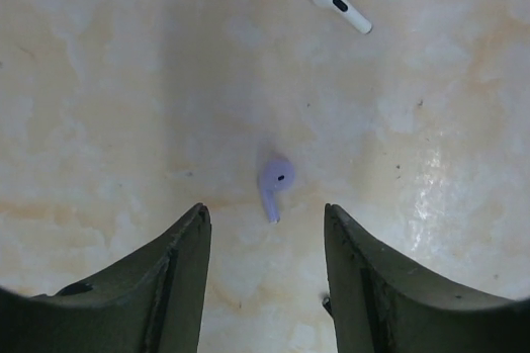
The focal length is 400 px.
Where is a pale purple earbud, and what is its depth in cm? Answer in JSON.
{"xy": [275, 186], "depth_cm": 19.8}
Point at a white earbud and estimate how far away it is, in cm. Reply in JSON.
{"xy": [338, 0], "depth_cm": 16.9}
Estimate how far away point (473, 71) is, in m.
0.184
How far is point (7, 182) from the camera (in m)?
0.205
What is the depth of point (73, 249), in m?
0.213
